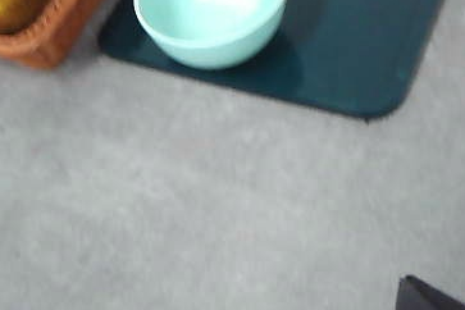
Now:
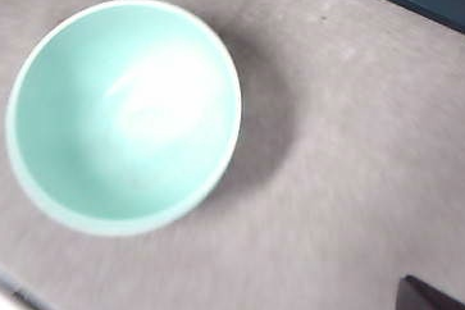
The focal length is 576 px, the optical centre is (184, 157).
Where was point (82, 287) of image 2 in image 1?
out of view
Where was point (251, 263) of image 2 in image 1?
[197, 299]
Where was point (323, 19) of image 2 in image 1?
[228, 118]
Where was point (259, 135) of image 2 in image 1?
[192, 203]
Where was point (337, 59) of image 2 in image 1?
[242, 142]
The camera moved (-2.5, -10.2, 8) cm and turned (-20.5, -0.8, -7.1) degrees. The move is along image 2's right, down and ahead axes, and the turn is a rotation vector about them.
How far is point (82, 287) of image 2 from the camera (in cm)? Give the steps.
Match in image 1: out of view, so can't triangulate
Depth by eye ≈ 32.7 cm
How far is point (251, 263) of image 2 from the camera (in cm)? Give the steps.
Match in image 1: (197, 299)
Lens distortion: small
Corrected for the turn = (197, 299) rotated by (20.5, 0.8, 7.1) degrees = (200, 91)
Disparity in y = 91 - 263 = -172 px
Pixels from centre = 91 - 157 = -66 px
Depth = (focal length × move down - pixels from centre × move ahead) / disparity = (576 × (-10.2) - (-66) × 8) / (-172) = (-5875.2 - (-528)) / (-172) = -5347.2 / (-172) = 31.1 cm
